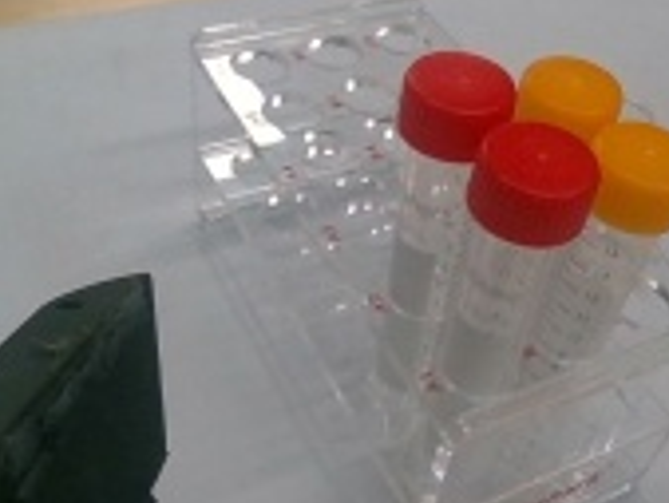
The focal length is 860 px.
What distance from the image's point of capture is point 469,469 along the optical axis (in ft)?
0.596

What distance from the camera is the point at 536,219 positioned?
0.137 m

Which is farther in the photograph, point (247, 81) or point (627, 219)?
point (247, 81)

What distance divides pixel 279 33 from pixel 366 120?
0.152 ft

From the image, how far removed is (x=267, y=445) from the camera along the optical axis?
24.4cm

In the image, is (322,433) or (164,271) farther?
(164,271)

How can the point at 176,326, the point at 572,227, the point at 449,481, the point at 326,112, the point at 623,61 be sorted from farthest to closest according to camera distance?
1. the point at 623,61
2. the point at 176,326
3. the point at 326,112
4. the point at 449,481
5. the point at 572,227

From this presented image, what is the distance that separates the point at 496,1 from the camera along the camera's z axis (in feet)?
1.444

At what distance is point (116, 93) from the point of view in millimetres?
359

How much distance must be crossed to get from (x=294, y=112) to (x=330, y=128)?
12 millimetres

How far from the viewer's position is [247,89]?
0.247m

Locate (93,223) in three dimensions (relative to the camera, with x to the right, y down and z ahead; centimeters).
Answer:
(-8.3, -0.9, 30.4)

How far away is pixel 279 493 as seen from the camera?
23.3 cm

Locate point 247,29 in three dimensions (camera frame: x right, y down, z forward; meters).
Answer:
(-0.026, -0.066, 0.265)

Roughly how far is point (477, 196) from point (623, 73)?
292 mm

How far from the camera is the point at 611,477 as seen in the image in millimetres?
225

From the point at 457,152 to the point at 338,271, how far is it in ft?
0.181
